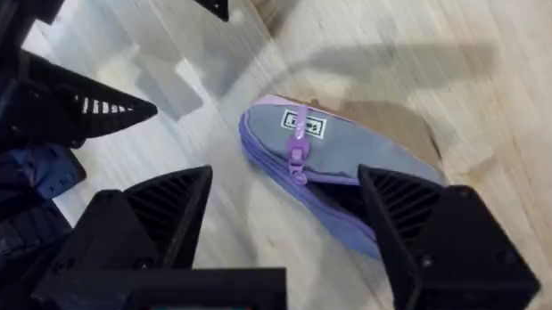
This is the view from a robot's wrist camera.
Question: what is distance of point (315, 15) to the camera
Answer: 31.5cm

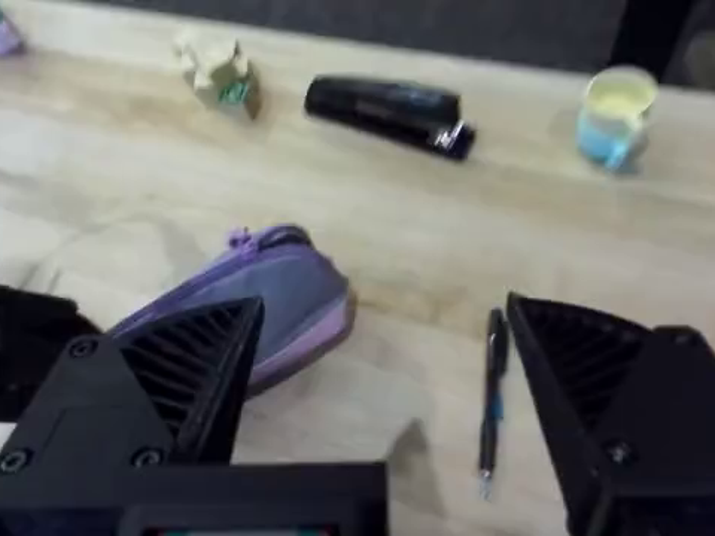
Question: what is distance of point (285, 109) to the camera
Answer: 59.8cm

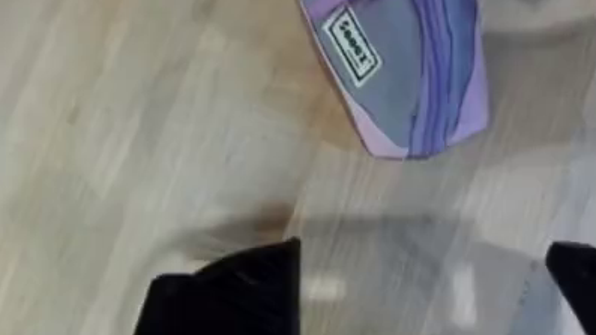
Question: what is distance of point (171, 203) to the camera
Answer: 32.3cm

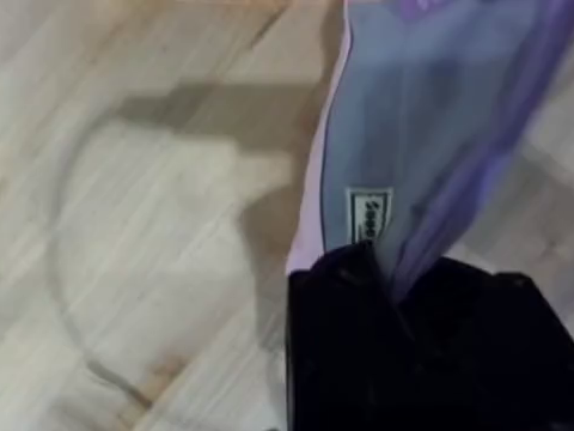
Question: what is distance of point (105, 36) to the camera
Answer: 23.7cm

